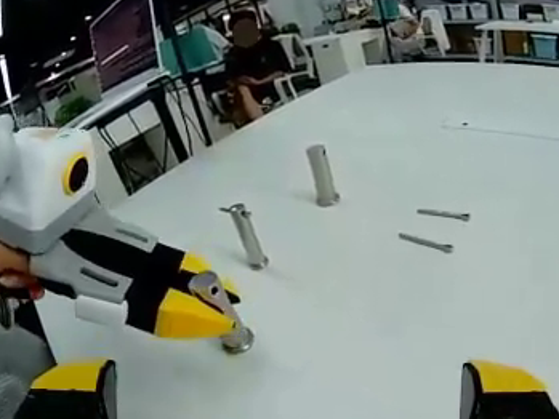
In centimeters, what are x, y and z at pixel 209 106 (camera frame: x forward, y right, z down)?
(234.6, -50.8, -75.2)

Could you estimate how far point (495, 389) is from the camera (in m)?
0.107

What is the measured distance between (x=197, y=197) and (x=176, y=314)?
0.320m

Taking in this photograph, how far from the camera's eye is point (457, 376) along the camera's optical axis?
0.530 ft

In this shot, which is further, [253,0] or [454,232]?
[253,0]

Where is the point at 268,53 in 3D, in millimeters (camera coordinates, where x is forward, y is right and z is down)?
(2344, -79, -1168)

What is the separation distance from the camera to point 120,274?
188 millimetres

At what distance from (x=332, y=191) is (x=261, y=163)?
0.193 m

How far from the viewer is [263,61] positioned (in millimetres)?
2336

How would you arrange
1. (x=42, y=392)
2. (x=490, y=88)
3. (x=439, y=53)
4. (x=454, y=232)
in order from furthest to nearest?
(x=439, y=53), (x=490, y=88), (x=454, y=232), (x=42, y=392)

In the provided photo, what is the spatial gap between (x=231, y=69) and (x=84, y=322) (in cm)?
234.7

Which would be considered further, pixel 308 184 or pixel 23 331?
pixel 308 184

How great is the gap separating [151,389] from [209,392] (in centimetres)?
4.8

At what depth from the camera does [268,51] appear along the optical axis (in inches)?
92.27

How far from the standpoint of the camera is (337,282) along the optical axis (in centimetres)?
26.3

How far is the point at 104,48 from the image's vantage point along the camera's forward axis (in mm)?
763

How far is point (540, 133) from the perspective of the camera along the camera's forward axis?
1.237ft

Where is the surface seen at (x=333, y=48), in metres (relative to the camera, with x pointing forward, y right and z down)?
(3.188, 0.566, -1.660)

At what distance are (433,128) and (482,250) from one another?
29.7 cm

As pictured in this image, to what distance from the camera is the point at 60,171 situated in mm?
162

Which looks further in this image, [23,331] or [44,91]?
[44,91]

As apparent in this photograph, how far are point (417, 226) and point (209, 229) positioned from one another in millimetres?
235

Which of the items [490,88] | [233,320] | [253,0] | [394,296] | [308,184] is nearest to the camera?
[233,320]
